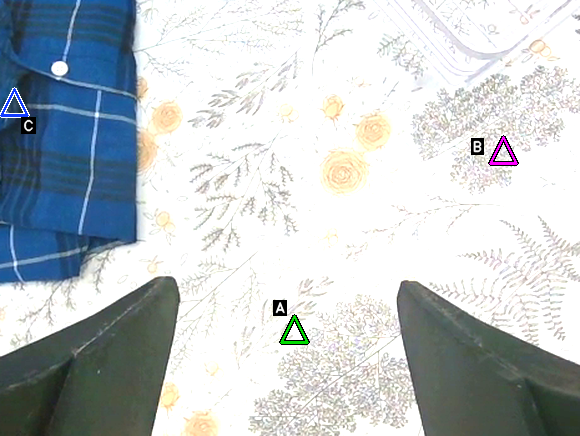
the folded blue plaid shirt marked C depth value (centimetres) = 39.5
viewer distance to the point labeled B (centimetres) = 37.8
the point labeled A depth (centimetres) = 39.2
